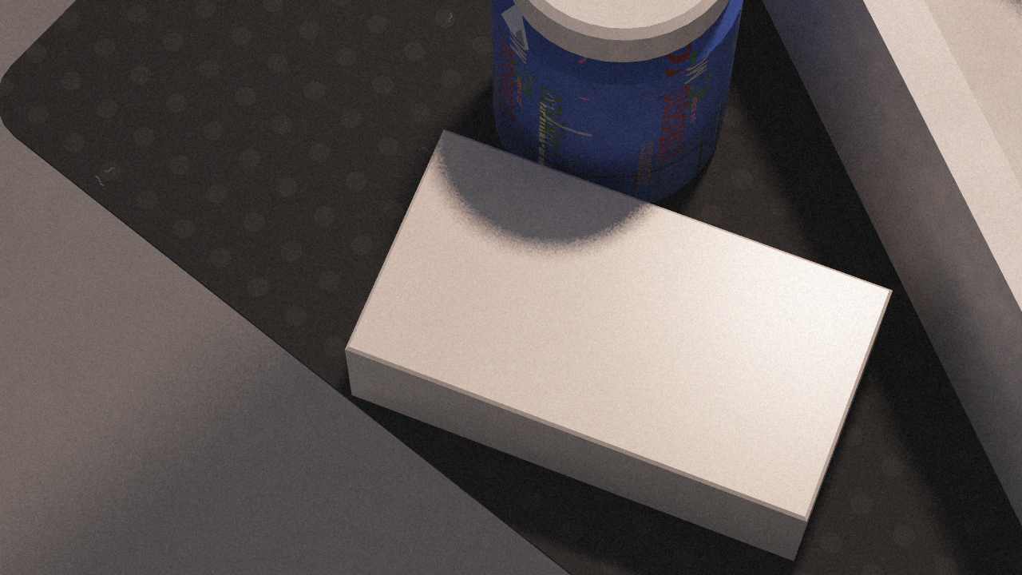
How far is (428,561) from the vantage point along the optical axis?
5.270 ft

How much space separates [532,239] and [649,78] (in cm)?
5.7

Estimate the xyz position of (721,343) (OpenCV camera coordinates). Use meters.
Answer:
(0.051, 0.013, 0.668)

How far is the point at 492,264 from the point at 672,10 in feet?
0.28

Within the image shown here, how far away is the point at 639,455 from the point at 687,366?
0.084 feet

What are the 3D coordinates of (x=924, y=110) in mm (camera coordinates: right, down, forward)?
(97, -41, 646)

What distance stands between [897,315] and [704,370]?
68mm

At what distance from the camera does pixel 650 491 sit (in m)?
0.68

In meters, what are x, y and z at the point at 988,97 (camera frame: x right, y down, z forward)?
(0.126, -0.050, 0.727)

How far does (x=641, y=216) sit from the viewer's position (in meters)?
0.68

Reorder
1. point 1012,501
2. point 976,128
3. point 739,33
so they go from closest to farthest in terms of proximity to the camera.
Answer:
1. point 976,128
2. point 1012,501
3. point 739,33

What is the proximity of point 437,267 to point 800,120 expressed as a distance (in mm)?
115

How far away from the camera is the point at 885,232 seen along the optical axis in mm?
708

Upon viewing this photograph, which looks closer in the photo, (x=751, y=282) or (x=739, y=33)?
(x=751, y=282)

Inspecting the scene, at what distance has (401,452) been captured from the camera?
1.63 meters

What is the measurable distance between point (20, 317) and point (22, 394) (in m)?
0.05

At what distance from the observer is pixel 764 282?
0.67 m

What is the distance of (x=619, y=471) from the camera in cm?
67.1

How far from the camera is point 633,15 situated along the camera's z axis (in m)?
0.63

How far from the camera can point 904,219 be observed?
688mm

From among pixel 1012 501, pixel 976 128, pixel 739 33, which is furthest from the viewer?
pixel 739 33

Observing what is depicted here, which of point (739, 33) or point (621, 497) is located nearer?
point (621, 497)

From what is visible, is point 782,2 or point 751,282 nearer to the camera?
point 751,282
